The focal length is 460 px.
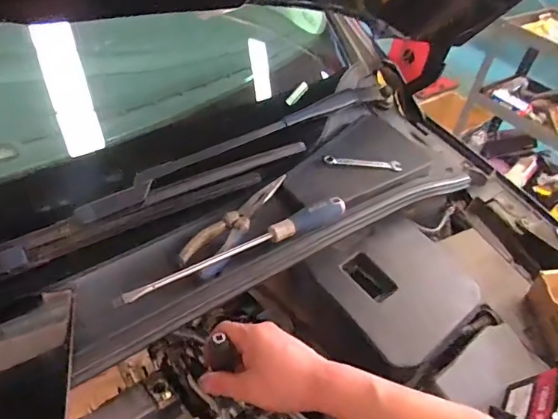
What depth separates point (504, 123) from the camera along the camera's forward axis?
230.3 cm

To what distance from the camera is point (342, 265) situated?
68.2 cm

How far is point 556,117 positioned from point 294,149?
6.023 feet

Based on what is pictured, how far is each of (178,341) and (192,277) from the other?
161mm

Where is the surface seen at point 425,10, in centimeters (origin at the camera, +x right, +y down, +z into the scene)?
(28.0, -37.9, 87.7)

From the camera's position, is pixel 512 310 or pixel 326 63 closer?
pixel 512 310

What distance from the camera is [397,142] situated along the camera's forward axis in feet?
2.798

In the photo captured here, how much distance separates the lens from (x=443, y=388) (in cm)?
59.3

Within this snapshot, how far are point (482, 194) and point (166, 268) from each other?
642mm

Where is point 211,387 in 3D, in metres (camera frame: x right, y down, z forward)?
(-0.064, 0.169, 0.438)

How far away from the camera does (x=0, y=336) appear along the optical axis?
0.446 meters

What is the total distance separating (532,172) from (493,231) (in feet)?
5.241

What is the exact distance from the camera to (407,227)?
754 mm

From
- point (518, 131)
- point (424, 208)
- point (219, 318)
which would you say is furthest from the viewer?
point (518, 131)

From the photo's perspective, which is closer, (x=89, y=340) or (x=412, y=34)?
(x=89, y=340)

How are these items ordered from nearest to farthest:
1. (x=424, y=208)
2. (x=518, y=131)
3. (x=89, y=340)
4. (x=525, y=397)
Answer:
(x=89, y=340)
(x=525, y=397)
(x=424, y=208)
(x=518, y=131)

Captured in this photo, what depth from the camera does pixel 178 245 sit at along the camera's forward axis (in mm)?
577

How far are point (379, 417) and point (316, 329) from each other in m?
0.348

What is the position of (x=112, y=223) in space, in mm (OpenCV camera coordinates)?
(-192, 16, 531)

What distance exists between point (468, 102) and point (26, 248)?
89.14 inches

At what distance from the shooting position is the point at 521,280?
0.814 meters

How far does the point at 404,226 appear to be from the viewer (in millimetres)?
753
